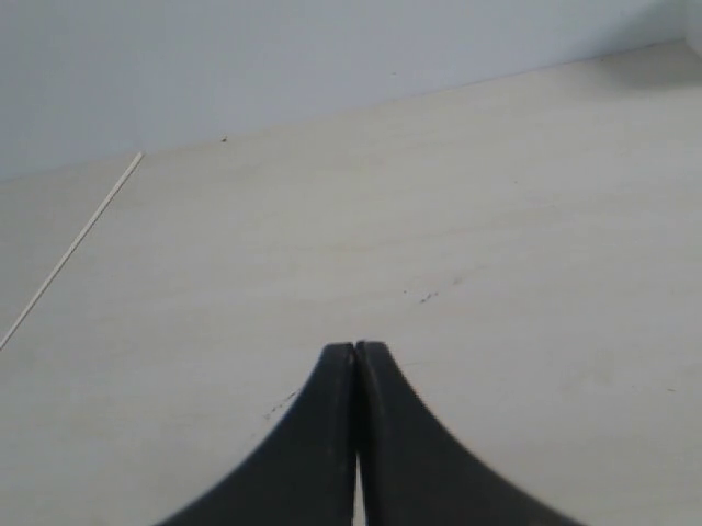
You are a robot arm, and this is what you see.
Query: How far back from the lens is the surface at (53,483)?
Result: roughly 32.8 centimeters
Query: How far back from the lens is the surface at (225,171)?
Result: roughly 61.7 centimeters
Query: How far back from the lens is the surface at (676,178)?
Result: roughly 41.1 centimeters
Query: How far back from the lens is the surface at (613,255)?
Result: roughly 36.2 centimeters
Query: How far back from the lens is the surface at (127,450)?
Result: roughly 33.4 centimeters
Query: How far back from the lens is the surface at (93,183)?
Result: roughly 67.8 centimeters
